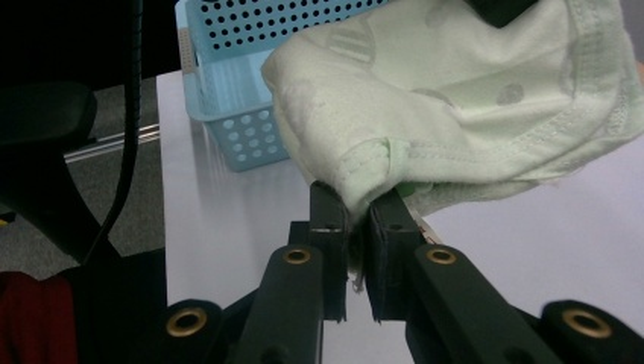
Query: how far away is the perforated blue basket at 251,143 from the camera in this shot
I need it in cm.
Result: 29.5 centimeters
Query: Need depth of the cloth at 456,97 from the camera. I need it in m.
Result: 0.115 meters
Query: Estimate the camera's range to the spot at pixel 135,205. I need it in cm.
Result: 110.1 centimeters
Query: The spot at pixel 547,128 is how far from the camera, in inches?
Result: 4.1 inches
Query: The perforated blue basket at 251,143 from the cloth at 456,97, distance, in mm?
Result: 211 millimeters
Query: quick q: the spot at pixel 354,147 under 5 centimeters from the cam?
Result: no
